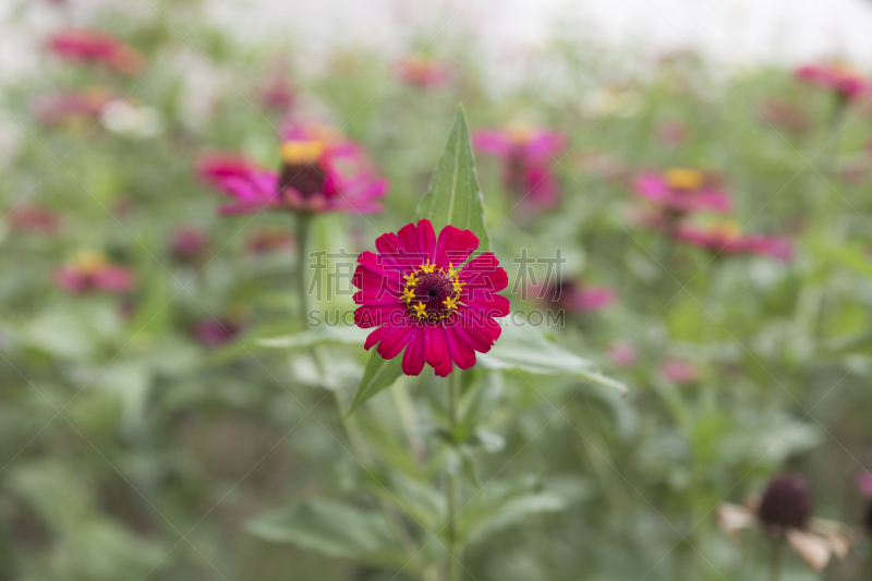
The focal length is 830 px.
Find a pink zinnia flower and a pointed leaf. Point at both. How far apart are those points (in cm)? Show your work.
Pink zinnia flower: at (309, 180), depth ≈ 28.9 cm
Pointed leaf: at (332, 531), depth ≈ 30.0 cm
Offset across the image ≈ 12.6 cm
Depth offset = 30.0 - 28.9 = 1.1 cm
Total distance = √(offset across the image² + depth offset²) = √(12.6² + 1.1²) = 12.6 cm
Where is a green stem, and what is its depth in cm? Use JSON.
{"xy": [303, 263], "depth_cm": 28.4}
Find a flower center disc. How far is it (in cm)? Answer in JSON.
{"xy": [432, 292], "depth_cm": 23.0}
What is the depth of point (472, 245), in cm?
22.5
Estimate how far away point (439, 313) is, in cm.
23.1
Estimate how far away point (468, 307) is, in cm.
23.1
